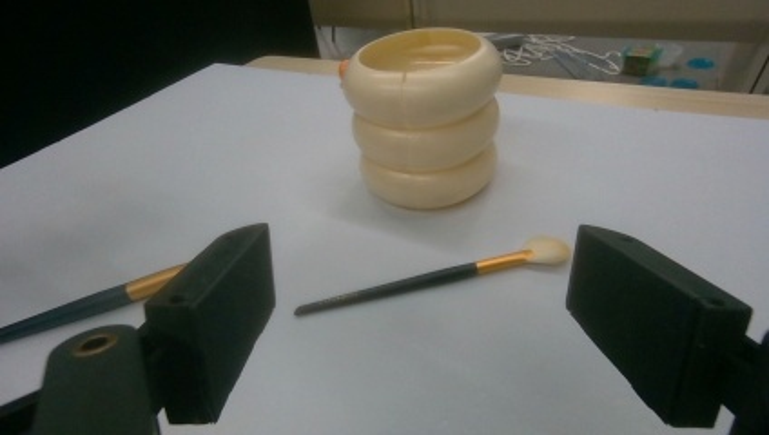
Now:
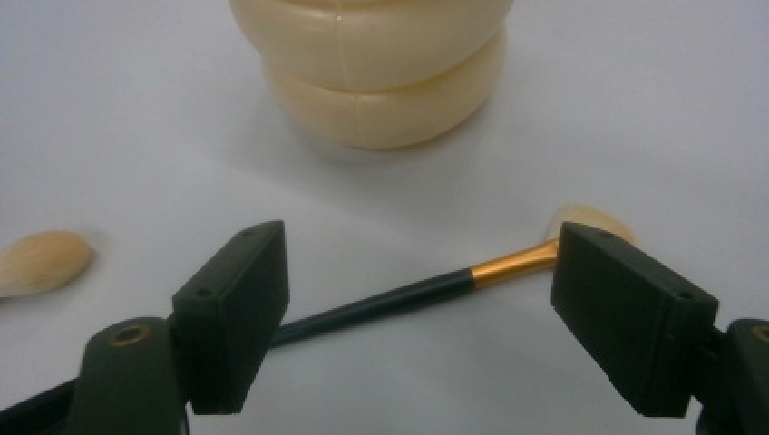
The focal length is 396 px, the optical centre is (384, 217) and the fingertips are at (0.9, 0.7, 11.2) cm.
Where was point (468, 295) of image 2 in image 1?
[473, 278]
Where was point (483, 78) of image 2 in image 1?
[485, 171]
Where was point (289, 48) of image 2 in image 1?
[382, 149]
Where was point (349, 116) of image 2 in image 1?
[408, 188]
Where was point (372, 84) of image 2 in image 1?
[424, 167]
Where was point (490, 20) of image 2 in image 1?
[483, 136]
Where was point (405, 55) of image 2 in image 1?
[441, 152]
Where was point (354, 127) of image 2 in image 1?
[411, 194]
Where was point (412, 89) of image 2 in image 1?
[444, 172]
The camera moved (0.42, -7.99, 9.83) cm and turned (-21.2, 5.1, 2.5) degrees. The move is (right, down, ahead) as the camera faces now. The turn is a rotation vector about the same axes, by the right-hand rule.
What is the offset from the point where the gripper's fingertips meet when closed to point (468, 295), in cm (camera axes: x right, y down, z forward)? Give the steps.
Match in image 1: (473, 278)
Lens distortion: small
Corrected for the turn = (473, 278) rotated by (21.2, -5.1, -2.5) degrees = (437, 127)
Disparity in y = 127 - 295 = -168 px
Pixels from centre = 127 - 217 = -90 px
Depth = (focal length · move down - pixels from centre · move ahead) / disparity = (396 · (-7.99) - (-90) · 9.83) / (-168) = (-3164.04 - (-884.7)) / (-168) = -2279.34 / (-168) = 13.6 cm
Right of the camera = (x - centre x) · depth / focal length = (468 - 384) · 13.6 / 396 = 2.9 cm
Down from the camera = (y - centre y) · depth / focal length = (295 - 217) · 13.6 / 396 = 2.7 cm
From the fingertips = (right, down, depth) - fingertips = (2.9, 2.7, 13.6) - (0.9, 0.7, 11.2) = (2.0, 2.0, 2.4) cm
Between the fingers? no
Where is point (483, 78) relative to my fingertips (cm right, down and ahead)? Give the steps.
Match in image 1: (485, 171)
Lens distortion: small
Corrected for the turn = (485, 171) rotated by (21.2, -5.1, -2.5) degrees = (452, 6)
Disparity in y = 6 - 78 = -72 px
Pixels from centre = 6 - 217 = -211 px
Depth = (focal length · move down - pixels from centre · move ahead) / disparity = (396 · (-7.99) - (-211) · 9.83) / (-72) = (-3164.04 - (-2074.13)) / (-72) = -1089.91 / (-72) = 15.1 cm
Right of the camera = (x - centre x) · depth / focal length = (483 - 384) · 15.1 / 396 = 3.8 cm
Down from the camera = (y - centre y) · depth / focal length = (78 - 217) · 15.1 / 396 = -5.3 cm
From the fingertips = (right, down, depth) - fingertips = (3.8, -5.3, 15.1) - (0.9, 0.7, 11.2) = (2.9, -6.0, 3.9) cm
Between the fingers? no
